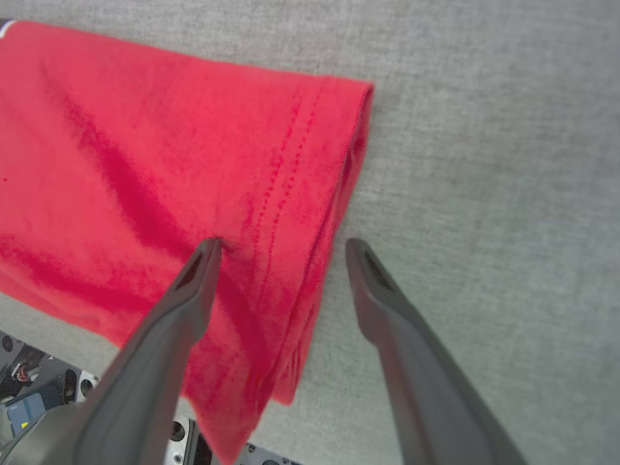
How far back from the lens is the spot at pixel (137, 385)?
5.9 centimeters
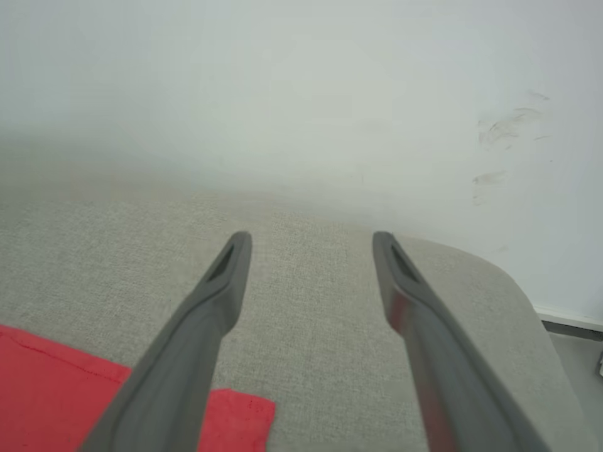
How far back from the lens is the spot at pixel (297, 184)?
57.1 centimeters
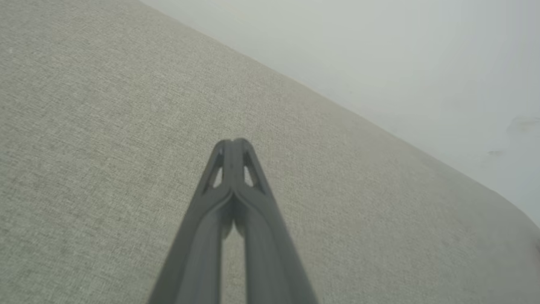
How far back from the lens is the spot at pixel (371, 2)?
58.6 centimeters
